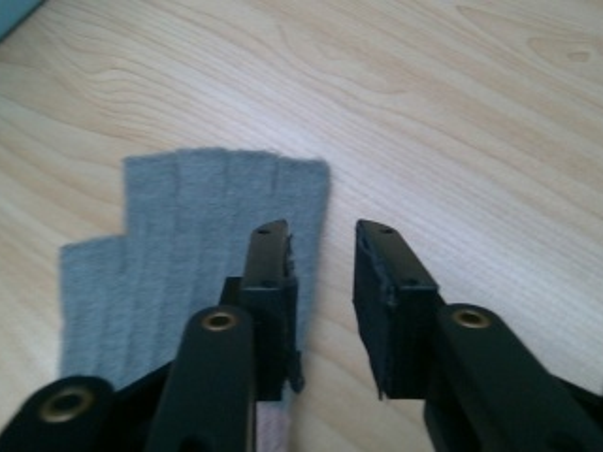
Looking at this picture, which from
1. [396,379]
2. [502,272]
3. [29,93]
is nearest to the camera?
[396,379]

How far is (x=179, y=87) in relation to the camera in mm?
207

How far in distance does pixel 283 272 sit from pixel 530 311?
0.398 feet

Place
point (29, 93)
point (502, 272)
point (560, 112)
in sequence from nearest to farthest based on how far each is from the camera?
point (502, 272) < point (560, 112) < point (29, 93)

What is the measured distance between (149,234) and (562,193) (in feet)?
0.58

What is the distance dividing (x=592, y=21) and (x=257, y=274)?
22.7 cm

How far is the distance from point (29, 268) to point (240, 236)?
95 mm

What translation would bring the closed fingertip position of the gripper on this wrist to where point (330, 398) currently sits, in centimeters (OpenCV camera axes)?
(0.6, 5.7, 3.8)

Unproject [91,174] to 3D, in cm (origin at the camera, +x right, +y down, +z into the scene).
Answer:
(-10.0, -2.5, 19.1)

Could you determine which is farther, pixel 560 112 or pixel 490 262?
pixel 560 112

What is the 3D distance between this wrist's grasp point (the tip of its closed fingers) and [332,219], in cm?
6.5

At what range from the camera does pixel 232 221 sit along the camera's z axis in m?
0.18

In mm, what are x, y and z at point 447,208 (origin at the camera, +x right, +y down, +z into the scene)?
(61, -8, 175)

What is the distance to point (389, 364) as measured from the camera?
0.08 metres

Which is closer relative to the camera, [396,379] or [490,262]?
[396,379]

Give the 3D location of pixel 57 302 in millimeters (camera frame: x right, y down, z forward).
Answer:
(-104, 32, 169)

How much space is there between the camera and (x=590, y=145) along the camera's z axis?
181 millimetres

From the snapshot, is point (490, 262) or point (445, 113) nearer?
point (490, 262)

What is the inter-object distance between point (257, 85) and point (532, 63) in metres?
0.13

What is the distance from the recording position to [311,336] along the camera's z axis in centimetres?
15.9

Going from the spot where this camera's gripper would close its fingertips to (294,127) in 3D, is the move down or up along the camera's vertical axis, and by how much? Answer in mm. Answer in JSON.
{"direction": "up", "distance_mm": 53}

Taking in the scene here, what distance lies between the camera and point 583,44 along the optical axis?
0.20 metres

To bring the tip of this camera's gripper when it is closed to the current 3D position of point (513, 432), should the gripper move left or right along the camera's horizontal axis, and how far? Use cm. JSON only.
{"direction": "right", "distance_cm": 1.9}

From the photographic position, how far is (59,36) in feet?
0.74

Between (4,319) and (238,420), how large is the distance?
0.17m

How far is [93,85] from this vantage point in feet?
0.69

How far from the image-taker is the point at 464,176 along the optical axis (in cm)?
18.0
